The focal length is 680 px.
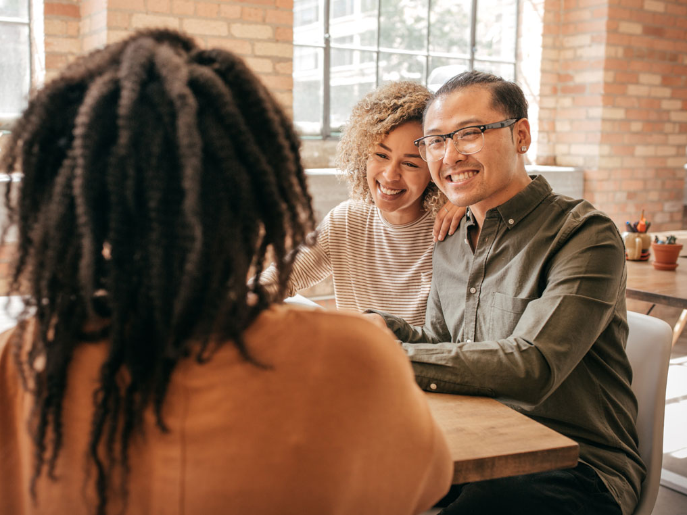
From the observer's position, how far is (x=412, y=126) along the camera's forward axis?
195 cm

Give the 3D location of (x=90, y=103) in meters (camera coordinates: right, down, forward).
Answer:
(-0.25, -0.15, 0.67)

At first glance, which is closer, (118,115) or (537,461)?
(118,115)

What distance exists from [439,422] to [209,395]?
1.91 ft

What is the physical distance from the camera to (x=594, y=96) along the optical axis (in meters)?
4.56

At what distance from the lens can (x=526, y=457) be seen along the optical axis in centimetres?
107

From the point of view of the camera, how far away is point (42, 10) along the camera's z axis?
3.12 meters

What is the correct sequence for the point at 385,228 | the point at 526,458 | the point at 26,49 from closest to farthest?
the point at 526,458 → the point at 385,228 → the point at 26,49

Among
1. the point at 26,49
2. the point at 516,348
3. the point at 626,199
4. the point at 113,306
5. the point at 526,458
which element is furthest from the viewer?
the point at 626,199

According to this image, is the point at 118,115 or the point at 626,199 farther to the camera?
the point at 626,199

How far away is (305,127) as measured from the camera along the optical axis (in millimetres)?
4060

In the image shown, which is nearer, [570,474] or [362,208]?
[570,474]

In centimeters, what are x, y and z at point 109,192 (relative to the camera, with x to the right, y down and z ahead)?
(-23, -6, 67)

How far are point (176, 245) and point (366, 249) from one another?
1.43m

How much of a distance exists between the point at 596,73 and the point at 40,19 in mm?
3380

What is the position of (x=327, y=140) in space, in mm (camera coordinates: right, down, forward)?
(-96, -704, 4097)

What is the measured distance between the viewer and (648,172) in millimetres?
4778

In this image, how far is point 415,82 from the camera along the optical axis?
2134mm

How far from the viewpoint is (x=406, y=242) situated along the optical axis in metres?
2.02

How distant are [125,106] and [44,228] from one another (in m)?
0.16

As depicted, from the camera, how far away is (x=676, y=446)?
2938mm

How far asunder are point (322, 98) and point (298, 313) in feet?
11.5

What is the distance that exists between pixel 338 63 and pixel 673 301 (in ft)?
8.23
